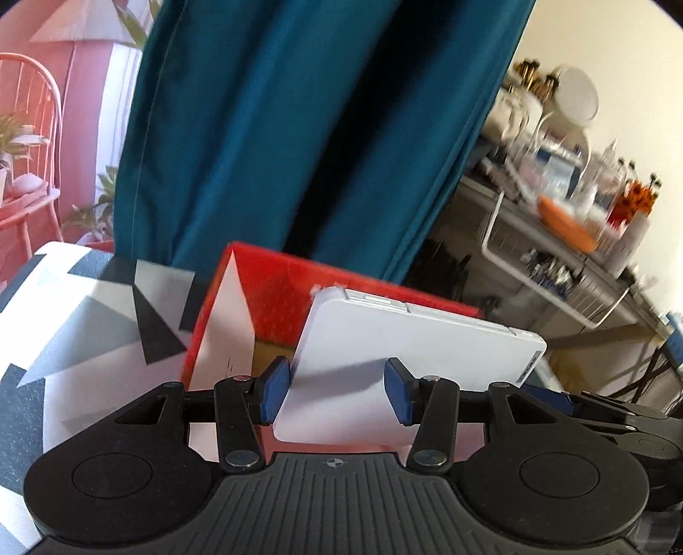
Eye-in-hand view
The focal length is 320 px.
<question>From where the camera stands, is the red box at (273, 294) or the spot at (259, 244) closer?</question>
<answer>The red box at (273, 294)</answer>
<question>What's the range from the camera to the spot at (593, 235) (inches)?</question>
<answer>20.0 inches</answer>
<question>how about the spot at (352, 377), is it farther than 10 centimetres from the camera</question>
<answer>Yes</answer>
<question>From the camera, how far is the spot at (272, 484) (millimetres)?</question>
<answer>52 millimetres</answer>
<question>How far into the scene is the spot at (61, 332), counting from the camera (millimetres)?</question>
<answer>259 millimetres</answer>
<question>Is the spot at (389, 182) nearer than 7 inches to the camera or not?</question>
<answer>No</answer>
